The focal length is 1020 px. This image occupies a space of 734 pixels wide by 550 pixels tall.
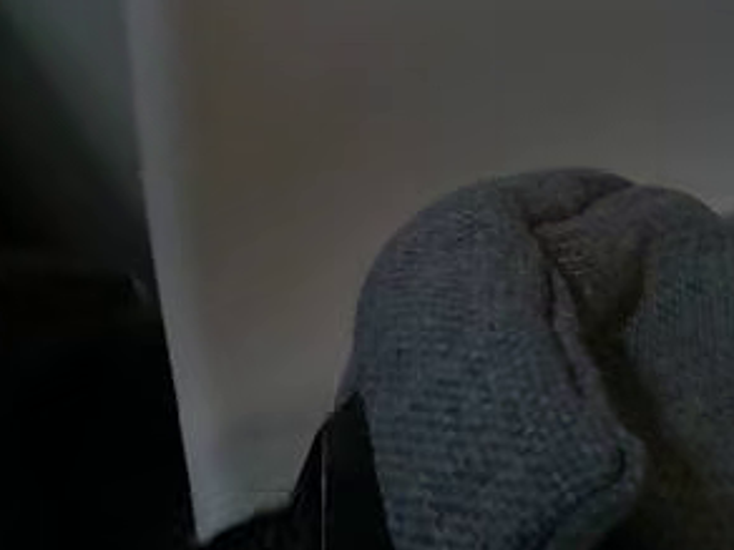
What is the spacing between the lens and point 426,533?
69 mm

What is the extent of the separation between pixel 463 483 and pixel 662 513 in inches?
0.90

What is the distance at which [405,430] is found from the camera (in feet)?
0.244

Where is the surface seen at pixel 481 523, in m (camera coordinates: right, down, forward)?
(0.007, 0.016, 0.066)

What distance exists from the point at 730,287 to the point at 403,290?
0.104 feet

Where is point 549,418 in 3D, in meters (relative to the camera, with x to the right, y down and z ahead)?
(0.012, 0.009, 0.067)

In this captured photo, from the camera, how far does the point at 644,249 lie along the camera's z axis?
0.094 m

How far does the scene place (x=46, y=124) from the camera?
89.8cm

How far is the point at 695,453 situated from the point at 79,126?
0.885 m

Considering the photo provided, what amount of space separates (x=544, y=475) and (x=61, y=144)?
35.44 inches

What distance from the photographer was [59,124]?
90.3 centimetres

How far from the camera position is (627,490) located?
6.5cm

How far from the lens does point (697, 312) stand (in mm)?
92

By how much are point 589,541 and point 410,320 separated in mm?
23

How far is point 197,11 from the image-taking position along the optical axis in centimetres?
39.6

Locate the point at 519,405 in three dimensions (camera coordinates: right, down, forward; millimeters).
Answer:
(10, 9, 69)

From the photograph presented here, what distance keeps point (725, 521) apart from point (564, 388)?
0.025 m

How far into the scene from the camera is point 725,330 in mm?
91
